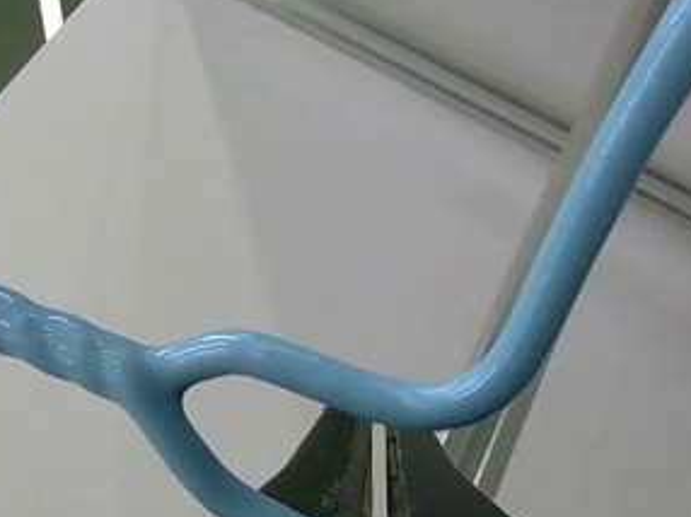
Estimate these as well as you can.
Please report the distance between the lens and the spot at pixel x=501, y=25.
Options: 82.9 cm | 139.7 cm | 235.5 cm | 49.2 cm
82.9 cm
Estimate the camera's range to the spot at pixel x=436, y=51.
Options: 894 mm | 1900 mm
894 mm
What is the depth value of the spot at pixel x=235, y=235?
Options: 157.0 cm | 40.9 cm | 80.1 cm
80.1 cm
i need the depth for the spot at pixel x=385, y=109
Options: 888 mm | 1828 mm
888 mm
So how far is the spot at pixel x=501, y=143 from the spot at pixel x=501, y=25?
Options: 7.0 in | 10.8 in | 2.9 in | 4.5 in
4.5 in
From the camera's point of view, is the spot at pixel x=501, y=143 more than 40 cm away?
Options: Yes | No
Yes
